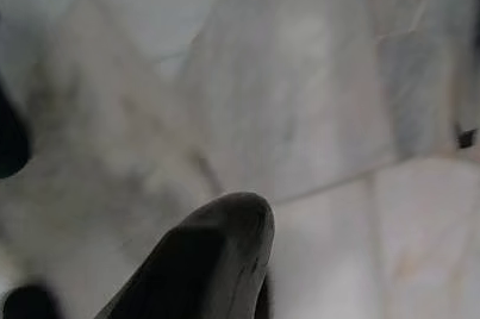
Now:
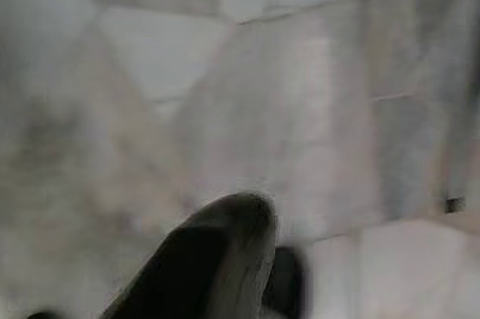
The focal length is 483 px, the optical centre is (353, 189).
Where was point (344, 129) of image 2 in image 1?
[350, 70]
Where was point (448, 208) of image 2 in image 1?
[462, 144]
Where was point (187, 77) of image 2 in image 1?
[186, 31]
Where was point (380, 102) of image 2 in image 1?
[384, 41]
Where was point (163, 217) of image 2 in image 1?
[174, 176]
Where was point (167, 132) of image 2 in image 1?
[170, 89]
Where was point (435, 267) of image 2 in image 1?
[453, 204]
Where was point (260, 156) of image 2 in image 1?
[267, 105]
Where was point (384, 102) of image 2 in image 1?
[388, 40]
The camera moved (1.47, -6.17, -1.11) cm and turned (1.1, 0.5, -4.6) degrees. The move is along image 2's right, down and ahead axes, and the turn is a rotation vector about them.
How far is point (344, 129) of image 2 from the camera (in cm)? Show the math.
Match in image 1: (350, 70)
Lens distortion: small
With the camera's turn undone = (350, 70) rotated by (-1.1, -0.5, 4.6) degrees = (355, 80)
Disparity in y = 80 - 129 = -49 px
Pixels from centre = 80 - 189 = -109 px
Depth = (focal length * move down - pixels from centre * move ahead) / disparity = (483 * (-6.17) - (-109) * (-1.11)) / (-49) = (-2980.11 - 120.99) / (-49) = -3101.1 / (-49) = 63.3 cm
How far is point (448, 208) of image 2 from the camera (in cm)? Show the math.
Match in image 1: (462, 144)
Lens distortion: small
With the camera's turn undone = (462, 144) rotated by (-1.1, -0.5, 4.6) degrees = (460, 162)
Disparity in y = 162 - 208 = -46 px
Pixels from centre = 162 - 189 = -27 px
Depth = (focal length * move down - pixels from centre * move ahead) / disparity = (483 * (-6.17) - (-27) * (-1.11)) / (-46) = (-2980.11 - 29.97) / (-46) = -3010.08 / (-46) = 65.4 cm
